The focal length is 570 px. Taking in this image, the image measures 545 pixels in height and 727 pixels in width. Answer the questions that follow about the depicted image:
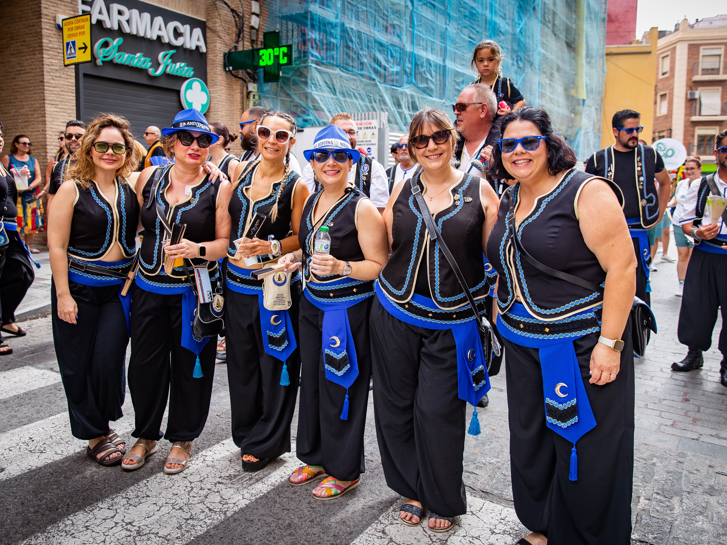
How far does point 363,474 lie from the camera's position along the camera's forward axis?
352cm

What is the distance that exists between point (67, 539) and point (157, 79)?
12.9m

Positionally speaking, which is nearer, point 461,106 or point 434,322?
point 434,322

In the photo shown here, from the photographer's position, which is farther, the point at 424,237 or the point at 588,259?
the point at 424,237

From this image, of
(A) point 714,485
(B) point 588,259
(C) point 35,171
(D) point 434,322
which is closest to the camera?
(B) point 588,259

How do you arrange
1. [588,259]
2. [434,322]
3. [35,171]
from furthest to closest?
1. [35,171]
2. [434,322]
3. [588,259]

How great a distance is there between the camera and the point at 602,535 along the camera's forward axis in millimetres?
2415

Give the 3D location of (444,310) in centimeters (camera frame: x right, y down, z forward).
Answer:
(40, 19, 281)

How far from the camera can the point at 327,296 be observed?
125 inches

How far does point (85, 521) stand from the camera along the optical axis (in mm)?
3001

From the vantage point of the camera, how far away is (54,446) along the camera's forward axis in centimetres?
390

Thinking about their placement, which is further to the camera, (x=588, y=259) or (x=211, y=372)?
(x=211, y=372)

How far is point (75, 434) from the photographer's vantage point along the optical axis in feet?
11.9

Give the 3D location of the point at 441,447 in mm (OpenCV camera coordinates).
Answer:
(386, 866, 2817)

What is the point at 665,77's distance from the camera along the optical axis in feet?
176

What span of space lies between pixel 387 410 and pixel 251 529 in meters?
0.92

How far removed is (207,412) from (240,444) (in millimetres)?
343

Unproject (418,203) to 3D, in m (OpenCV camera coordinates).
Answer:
(0.28, -0.35, 2.88)

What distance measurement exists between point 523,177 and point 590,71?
2959 cm

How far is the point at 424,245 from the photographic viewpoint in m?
2.83

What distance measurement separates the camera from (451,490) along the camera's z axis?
2.87m

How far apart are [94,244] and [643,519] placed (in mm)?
3471

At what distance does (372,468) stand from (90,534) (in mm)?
1592
